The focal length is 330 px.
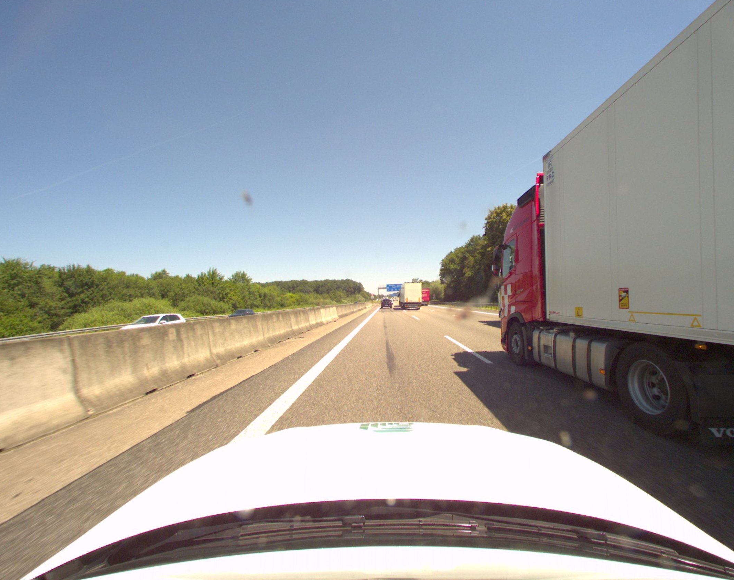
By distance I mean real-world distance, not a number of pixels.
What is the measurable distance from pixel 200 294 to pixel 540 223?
77828 mm

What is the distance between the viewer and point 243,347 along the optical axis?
32.9ft

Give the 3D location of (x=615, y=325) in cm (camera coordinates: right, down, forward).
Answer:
(310, 44, 400)

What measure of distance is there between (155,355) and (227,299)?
79.4 metres

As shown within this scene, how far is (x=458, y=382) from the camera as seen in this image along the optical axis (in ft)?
19.3

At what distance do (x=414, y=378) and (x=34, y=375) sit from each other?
5476 mm

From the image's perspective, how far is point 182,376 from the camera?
6854mm

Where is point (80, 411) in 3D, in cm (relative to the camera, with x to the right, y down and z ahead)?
(-391, 164, 474)

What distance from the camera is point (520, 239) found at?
23.8 ft

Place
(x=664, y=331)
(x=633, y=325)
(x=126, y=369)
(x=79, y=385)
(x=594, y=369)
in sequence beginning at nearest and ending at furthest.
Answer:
(x=664, y=331) → (x=633, y=325) → (x=594, y=369) → (x=79, y=385) → (x=126, y=369)

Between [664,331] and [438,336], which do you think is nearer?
[664,331]

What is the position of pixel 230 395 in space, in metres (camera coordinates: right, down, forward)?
(-2.21, 1.70, 5.50)

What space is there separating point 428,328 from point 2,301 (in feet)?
165

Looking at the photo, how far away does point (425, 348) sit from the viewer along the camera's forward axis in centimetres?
1023

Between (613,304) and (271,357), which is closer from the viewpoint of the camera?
(613,304)

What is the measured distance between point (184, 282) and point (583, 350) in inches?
3440

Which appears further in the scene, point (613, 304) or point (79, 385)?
point (79, 385)

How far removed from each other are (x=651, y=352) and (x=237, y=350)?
30.0 ft

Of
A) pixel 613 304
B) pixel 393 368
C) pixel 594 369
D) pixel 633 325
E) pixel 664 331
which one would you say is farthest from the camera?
pixel 393 368

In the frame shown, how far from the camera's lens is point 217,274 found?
7978 cm

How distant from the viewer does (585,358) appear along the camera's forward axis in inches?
188

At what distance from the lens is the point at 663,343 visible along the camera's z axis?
399 centimetres

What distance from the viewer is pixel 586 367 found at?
4784mm
